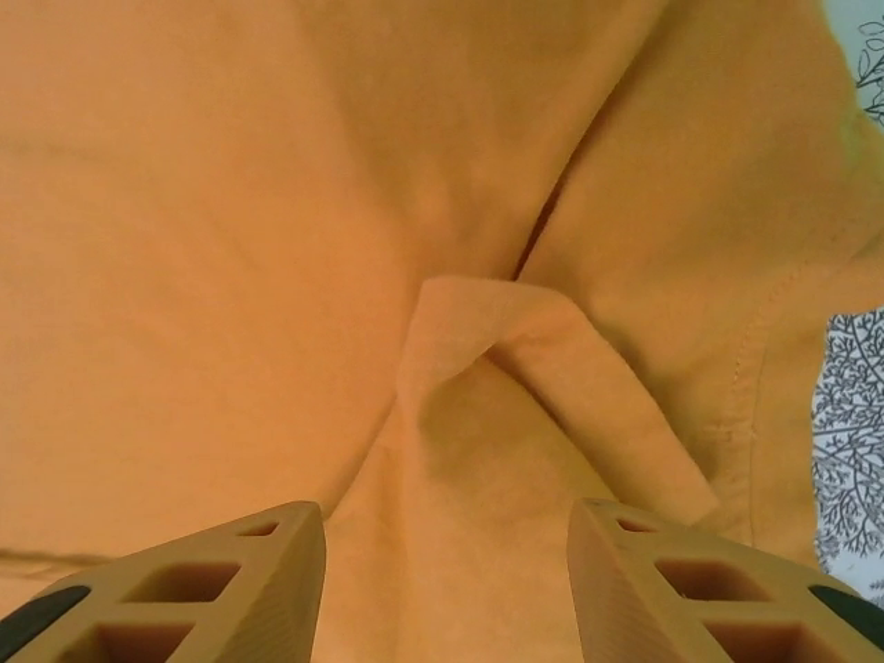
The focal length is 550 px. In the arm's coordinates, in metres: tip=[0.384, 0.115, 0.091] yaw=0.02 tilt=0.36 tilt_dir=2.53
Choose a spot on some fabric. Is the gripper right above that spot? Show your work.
Fabric: pixel (532, 180)
Where the gripper would land: (505, 412)
Offset right in the picture ~ 0.002 m
Offset up in the picture ~ 0.059 m
Picture right, in the arm's axes = (cos(yaw), sin(yaw)) = (cos(0.02), sin(0.02)) = (1.000, 0.020)
Picture up, in the arm's axes = (-sin(yaw), cos(yaw)) = (-0.020, 1.000)
Move = offset right * picture right + offset up * picture up = 0.002 * (1.000, 0.020) + 0.059 * (-0.020, 1.000) = (0.001, 0.059) m
Goal = tip + move = (0.384, 0.115) + (0.001, 0.059) = (0.385, 0.174) m
Distance to move = sqrt(0.001**2 + 0.059**2) = 0.059 m
Lined up (within 0.02 m)? 0.059 >= 0.02, so no
